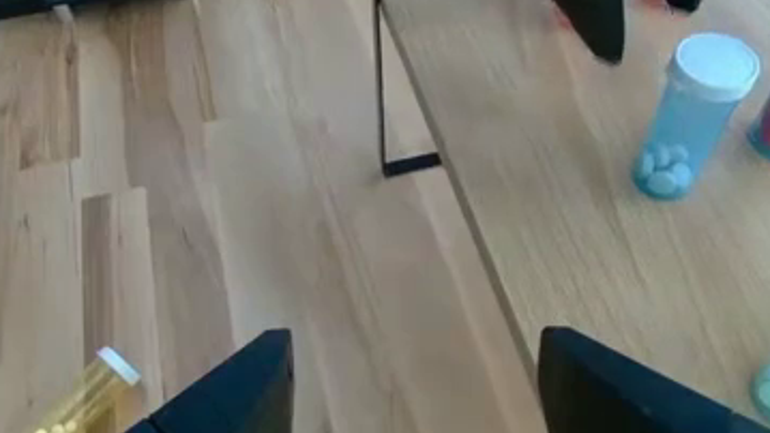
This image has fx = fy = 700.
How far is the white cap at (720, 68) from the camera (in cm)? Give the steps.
True size: about 2.7 cm
Edge pixels: (673, 53), (756, 81)
Size in pixels = sqrt((756 - 673)^2 + (81 - 53)^2) = 88 px
Depth = focal length * true size / size in pixels = 700 * 2.7 / 88 = 21.5 cm
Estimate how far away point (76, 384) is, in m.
0.390
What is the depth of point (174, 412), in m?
0.076
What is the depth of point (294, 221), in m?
0.452
